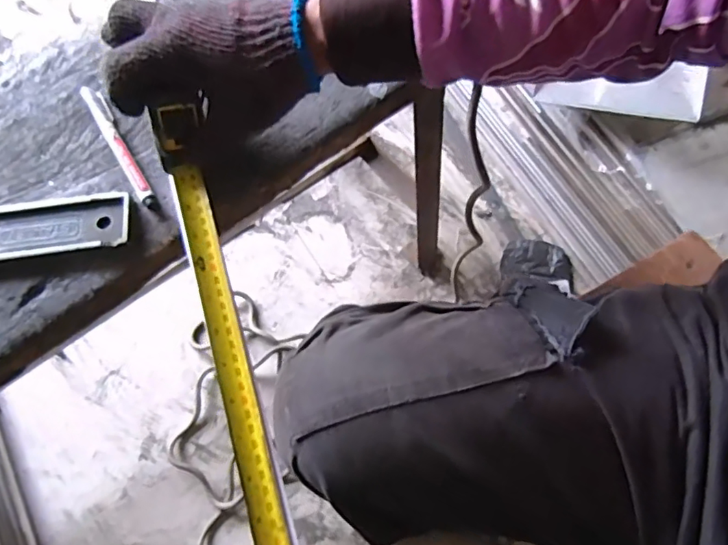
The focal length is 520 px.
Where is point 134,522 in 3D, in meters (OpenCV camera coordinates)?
(-0.306, 0.333, 0.696)

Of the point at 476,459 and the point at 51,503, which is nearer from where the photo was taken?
the point at 476,459

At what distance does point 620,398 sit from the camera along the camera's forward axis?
0.328 meters

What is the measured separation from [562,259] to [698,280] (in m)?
0.249

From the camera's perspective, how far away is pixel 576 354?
12.50 inches

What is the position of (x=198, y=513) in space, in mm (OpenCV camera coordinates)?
(-223, 325, 704)

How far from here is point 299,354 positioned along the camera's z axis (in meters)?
0.332

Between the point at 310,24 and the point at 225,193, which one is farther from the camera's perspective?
the point at 225,193

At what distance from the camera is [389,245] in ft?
2.751

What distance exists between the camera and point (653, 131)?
2.822 feet

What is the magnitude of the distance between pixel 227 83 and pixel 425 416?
25.2 centimetres

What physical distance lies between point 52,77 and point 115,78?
6.87 inches

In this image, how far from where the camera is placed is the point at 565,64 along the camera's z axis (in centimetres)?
33.7

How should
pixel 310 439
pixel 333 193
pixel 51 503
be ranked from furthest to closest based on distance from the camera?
pixel 333 193 → pixel 51 503 → pixel 310 439

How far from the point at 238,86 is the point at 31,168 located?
0.689 ft

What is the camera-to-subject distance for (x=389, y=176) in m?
0.729

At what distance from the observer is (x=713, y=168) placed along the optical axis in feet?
2.815

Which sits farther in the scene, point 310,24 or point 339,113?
point 339,113

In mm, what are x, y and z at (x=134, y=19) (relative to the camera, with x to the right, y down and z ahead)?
(-154, -170, 351)

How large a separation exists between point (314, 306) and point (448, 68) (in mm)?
515

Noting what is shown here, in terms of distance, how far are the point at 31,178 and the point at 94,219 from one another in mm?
79

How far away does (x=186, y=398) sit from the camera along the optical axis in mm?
755

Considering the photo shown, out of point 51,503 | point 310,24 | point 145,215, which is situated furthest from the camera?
point 51,503
